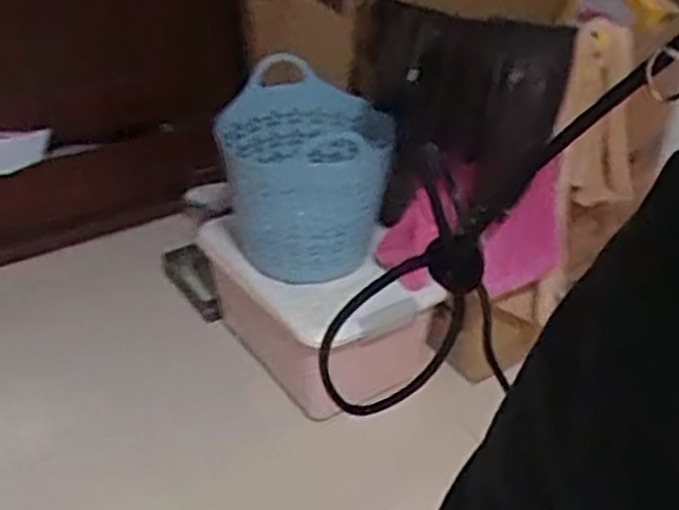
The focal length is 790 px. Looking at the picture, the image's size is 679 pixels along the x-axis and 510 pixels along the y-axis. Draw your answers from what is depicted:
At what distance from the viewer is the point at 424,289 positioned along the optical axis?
1612mm

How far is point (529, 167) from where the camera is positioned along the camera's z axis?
4.630 ft

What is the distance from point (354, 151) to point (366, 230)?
0.21 meters

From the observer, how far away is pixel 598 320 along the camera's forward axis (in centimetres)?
24.8

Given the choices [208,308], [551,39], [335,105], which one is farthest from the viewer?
[208,308]

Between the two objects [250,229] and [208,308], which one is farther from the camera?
[208,308]

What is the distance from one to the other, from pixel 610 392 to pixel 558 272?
1.41 metres

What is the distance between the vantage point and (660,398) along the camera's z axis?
0.816 feet

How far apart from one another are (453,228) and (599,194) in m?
0.34

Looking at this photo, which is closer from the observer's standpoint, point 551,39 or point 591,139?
point 551,39

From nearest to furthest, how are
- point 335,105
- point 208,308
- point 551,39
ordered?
point 551,39 < point 335,105 < point 208,308

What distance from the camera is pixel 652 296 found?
0.24m

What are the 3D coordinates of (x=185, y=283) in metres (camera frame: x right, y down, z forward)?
(-0.395, 0.074, 2.024)

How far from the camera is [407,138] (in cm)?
150.7

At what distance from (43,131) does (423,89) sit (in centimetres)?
91.0

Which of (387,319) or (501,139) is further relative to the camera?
(387,319)

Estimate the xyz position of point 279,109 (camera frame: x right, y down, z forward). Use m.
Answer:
(-0.124, -0.303, 1.652)

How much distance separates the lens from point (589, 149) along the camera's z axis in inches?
59.13

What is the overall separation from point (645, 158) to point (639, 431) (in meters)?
1.53

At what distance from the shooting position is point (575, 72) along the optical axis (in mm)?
1380

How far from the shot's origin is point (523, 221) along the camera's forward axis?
4.837 ft

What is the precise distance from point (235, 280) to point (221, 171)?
2.565 feet

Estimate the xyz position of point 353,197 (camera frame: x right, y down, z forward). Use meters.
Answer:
(0.026, -0.109, 1.517)
